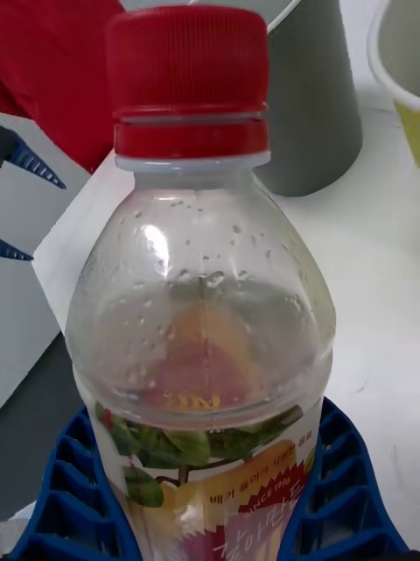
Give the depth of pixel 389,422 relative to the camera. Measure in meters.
roughly 0.309 meters
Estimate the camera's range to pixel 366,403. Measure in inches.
roughly 12.8 inches
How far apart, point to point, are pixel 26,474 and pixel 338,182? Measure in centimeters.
roughly 193.2 centimeters
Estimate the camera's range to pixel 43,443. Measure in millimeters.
roughly 1707 millimeters
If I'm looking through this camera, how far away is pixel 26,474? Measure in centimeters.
roughly 166.7 centimeters
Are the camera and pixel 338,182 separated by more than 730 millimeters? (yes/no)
no
